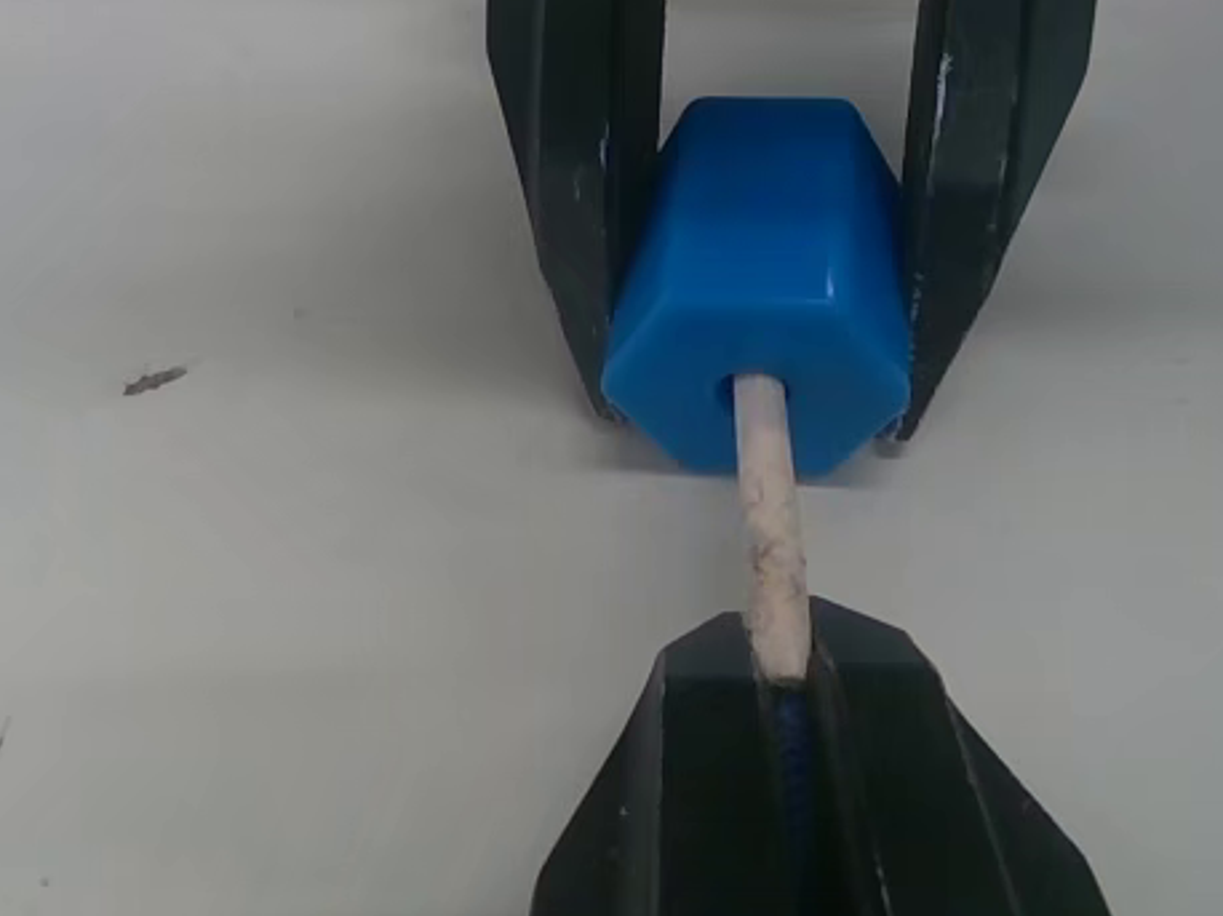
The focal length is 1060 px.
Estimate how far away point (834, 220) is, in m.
0.103
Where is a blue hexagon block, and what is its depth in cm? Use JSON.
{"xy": [765, 271], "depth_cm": 10.0}
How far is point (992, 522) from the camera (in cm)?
11.8
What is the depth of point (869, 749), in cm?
6.9
